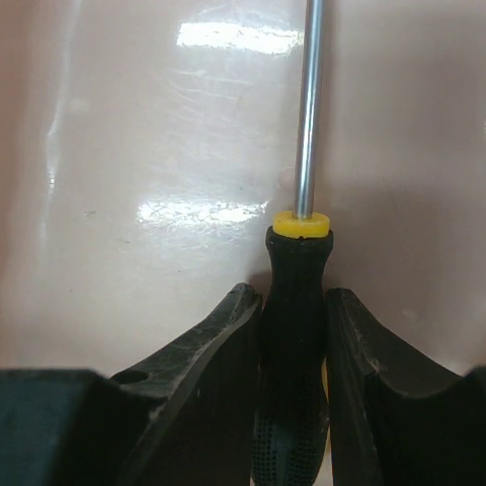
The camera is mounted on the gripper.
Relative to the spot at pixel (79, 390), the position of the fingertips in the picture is higher.
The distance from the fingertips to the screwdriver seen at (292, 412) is 1.5 inches.
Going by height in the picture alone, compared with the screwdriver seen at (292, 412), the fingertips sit higher.
